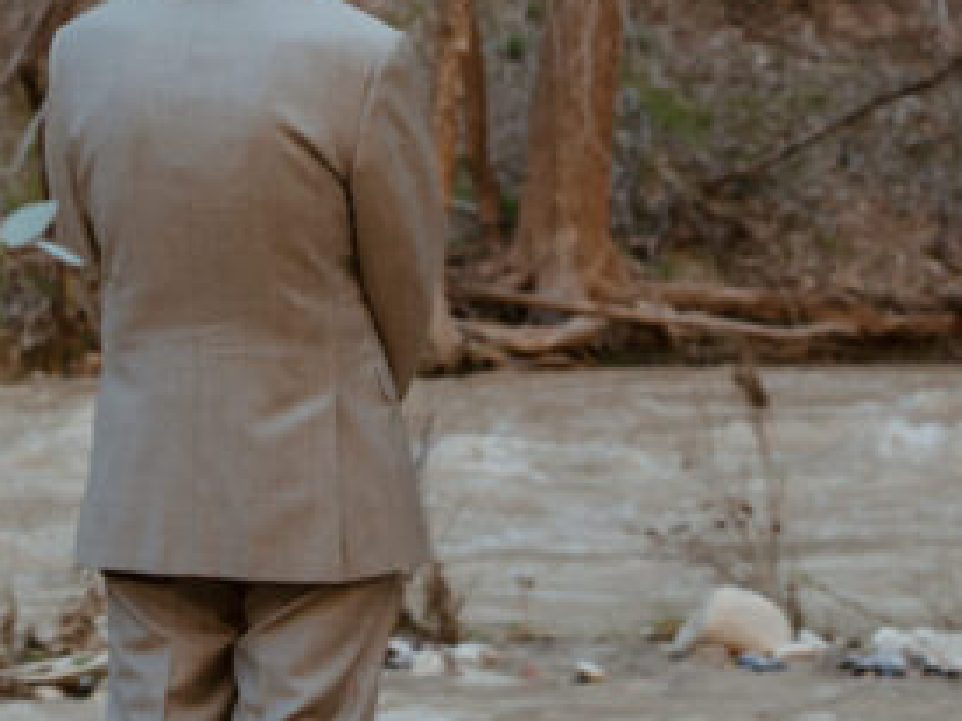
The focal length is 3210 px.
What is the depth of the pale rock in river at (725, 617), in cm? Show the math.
Endpoints: (672, 637), (795, 644)
Physical size ~ 37.4 cm
Size in the image = sqrt((795 - 672)**2 + (644 - 637)**2) = 123 px
Distance from the camera = focal length * physical size / size in the image = 3210 * 37.4 / 123 = 976.0 cm
